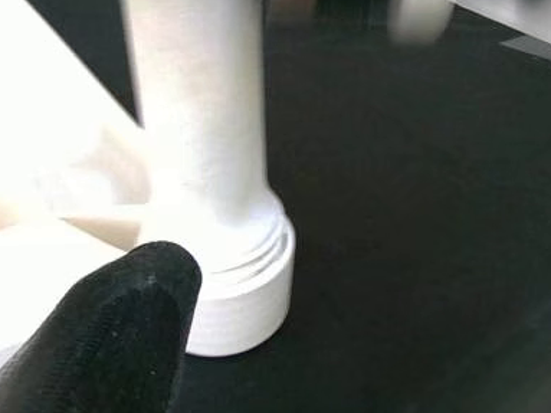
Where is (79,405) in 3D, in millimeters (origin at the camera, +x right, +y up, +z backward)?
(-20, -21, -65)

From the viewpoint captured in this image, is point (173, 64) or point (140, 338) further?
point (173, 64)

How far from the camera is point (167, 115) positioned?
184mm

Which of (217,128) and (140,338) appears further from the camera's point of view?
(217,128)

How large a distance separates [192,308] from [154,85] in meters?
0.10

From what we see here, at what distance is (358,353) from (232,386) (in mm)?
50

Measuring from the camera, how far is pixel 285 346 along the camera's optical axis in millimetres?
235

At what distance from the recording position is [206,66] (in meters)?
0.17

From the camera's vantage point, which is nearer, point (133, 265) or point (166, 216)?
point (133, 265)

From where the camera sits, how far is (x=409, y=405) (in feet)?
0.73

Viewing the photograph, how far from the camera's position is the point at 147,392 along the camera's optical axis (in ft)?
0.26

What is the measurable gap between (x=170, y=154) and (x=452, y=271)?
0.476 ft

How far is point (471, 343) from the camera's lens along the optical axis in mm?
239

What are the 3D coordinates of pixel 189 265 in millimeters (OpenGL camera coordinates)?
(-14, -10, -99)

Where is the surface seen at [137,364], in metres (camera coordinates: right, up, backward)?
(-0.017, -0.020, -0.077)

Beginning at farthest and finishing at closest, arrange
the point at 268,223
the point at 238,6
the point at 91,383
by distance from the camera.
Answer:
the point at 268,223 → the point at 238,6 → the point at 91,383

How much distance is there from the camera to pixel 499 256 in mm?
276

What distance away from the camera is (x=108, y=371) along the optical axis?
71 mm

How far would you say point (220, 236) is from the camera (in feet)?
0.69

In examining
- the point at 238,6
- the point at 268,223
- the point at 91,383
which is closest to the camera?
the point at 91,383

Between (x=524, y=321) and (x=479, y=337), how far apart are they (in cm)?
2.4

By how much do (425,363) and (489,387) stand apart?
32mm

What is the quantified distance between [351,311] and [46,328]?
18.6cm
